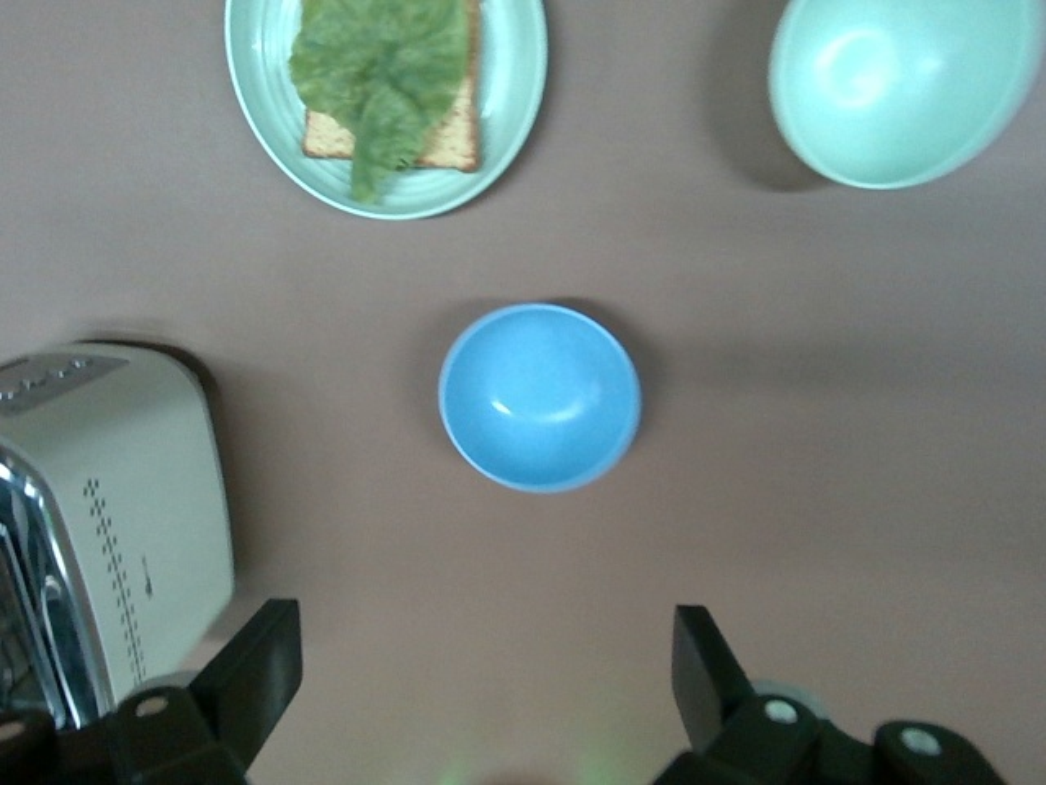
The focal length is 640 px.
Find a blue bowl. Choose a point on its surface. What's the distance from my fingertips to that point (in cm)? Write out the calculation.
Where the fingertips would meet: at (488, 639), depth ≈ 16.4 cm
Blue bowl: at (540, 385), depth ≈ 46.8 cm
Forward = object depth - fingertip depth = 46.8 - 16.4 = 30.4 cm
Right of the fingertips ≈ 1.9 cm
Down from the fingertips ≈ -7.3 cm
Straight-line distance = √(forward² + right² + down²) = √(30.4² + 1.9² + (-7.3)²) = 31.3 cm
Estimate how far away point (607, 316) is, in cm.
46.4
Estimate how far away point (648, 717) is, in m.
0.592
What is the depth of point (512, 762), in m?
0.625
